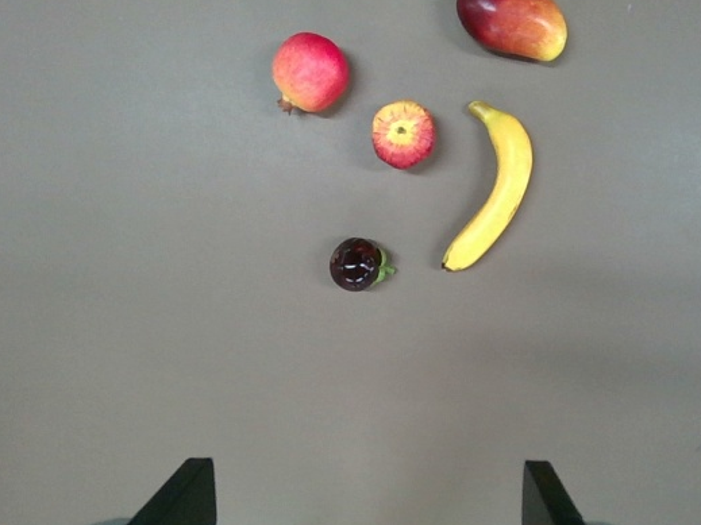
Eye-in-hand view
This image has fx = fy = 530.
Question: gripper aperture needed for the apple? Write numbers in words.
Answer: Seven centimetres.

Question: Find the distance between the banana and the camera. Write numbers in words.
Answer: Fifty-eight centimetres.

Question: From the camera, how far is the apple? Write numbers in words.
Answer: Fifty-five centimetres.

